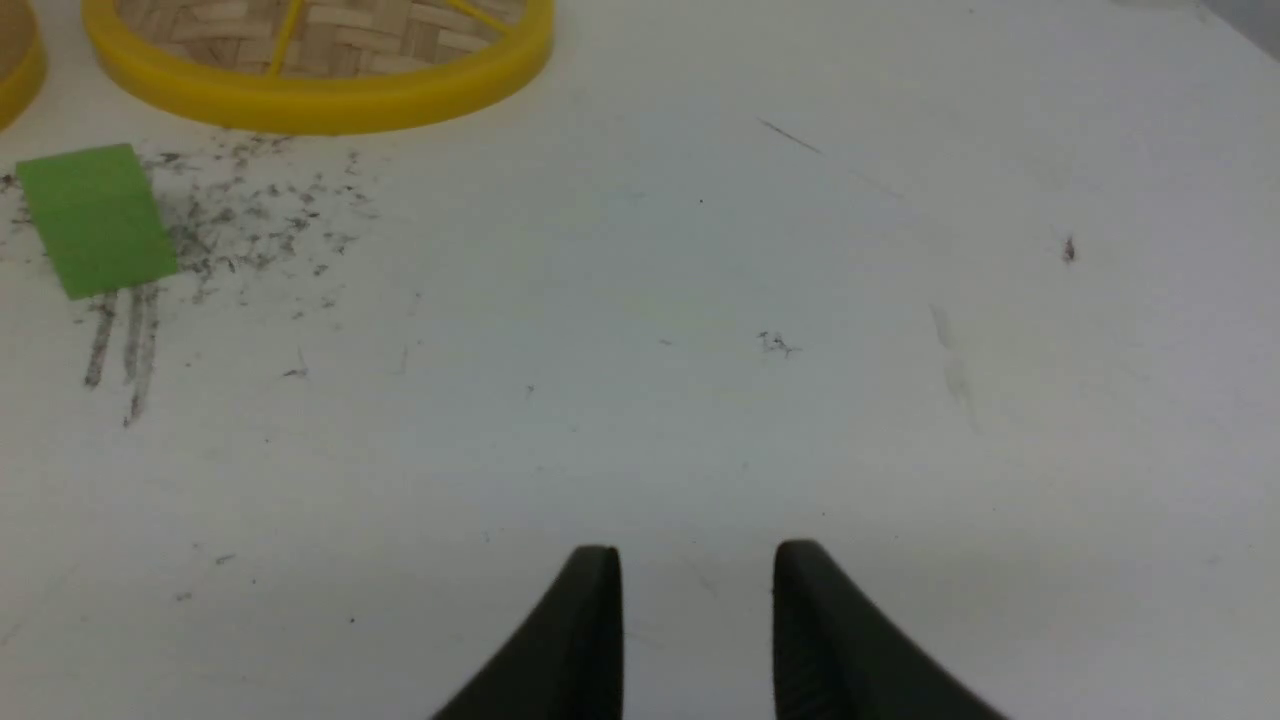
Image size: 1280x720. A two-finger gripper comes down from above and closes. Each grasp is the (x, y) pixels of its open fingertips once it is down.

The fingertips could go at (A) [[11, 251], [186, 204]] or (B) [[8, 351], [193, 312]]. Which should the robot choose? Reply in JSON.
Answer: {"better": "A", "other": "misses"}

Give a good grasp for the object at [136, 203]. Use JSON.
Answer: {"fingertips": [[12, 263], [199, 220]]}

